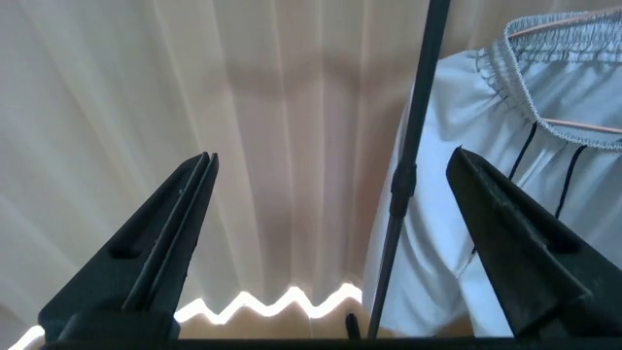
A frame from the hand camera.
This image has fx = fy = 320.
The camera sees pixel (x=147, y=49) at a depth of 49.5 cm.
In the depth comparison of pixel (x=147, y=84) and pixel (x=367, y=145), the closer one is pixel (x=147, y=84).
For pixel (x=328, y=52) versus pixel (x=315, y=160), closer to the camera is pixel (x=328, y=52).
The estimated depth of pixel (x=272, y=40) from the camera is 50.5 cm.
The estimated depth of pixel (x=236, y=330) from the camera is 103.6 cm.
